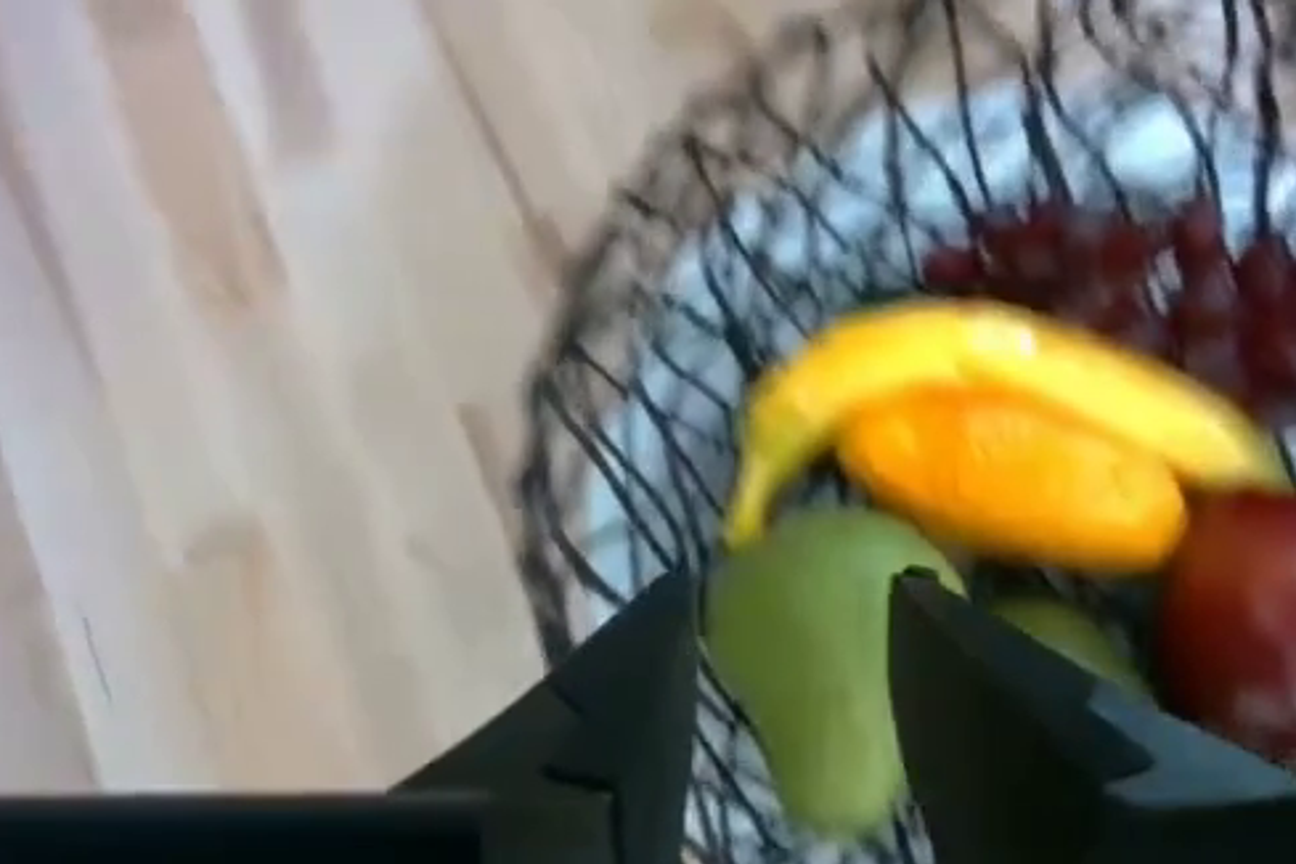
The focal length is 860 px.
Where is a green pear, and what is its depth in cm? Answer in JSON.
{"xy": [812, 661], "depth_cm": 23.7}
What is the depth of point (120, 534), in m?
0.34
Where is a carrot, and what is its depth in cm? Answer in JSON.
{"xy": [1013, 478], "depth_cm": 26.7}
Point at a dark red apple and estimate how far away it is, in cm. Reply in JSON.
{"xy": [1289, 624], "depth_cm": 24.6}
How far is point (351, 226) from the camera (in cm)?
35.7
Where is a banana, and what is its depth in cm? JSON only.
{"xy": [1000, 359], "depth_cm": 27.8}
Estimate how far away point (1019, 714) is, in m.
0.07
